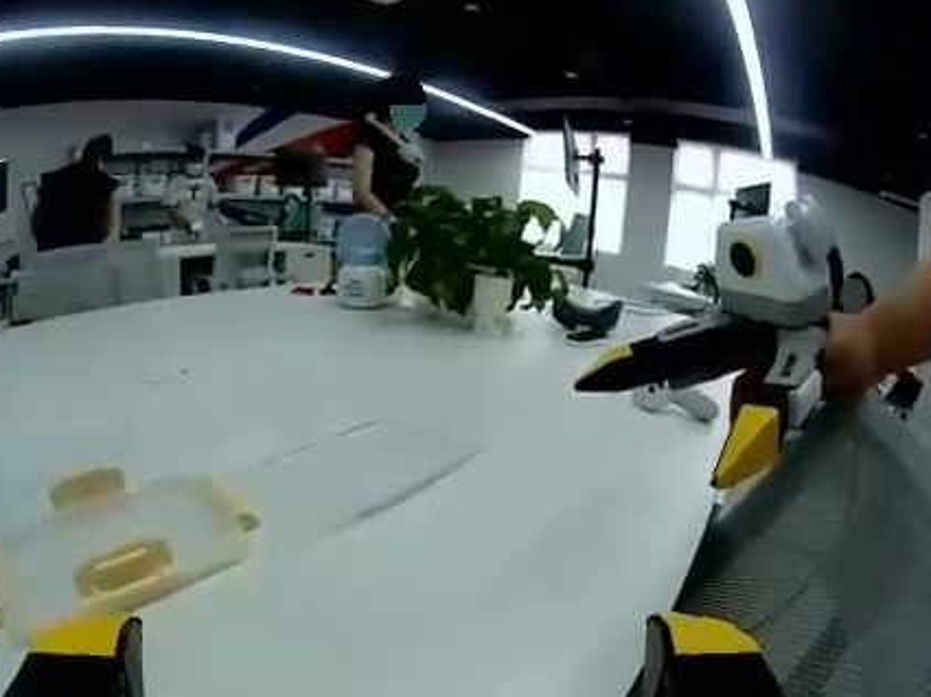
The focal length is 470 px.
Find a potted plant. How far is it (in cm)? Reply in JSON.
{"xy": [458, 253], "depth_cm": 83.4}
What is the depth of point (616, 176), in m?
5.15
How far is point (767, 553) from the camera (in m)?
0.26
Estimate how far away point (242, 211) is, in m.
5.04
